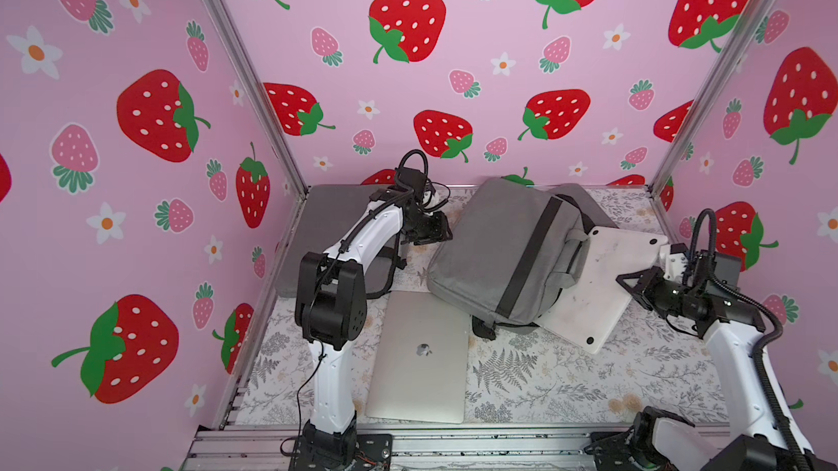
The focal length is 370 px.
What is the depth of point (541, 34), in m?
0.898
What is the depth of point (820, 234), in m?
0.695
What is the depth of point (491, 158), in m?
1.187
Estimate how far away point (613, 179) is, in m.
1.262
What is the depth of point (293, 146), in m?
1.140
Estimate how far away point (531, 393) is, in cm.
83.3
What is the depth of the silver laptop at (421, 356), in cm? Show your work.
Actual span: about 23.2 cm
Opposite edges: (373, 353), (469, 359)
Apparent span = sqrt((469 - 373)^2 + (359 - 353)^2) = 96 px
Depth = focal length * actual span / apparent span = 370 * 23.2 / 96 = 89.4 cm
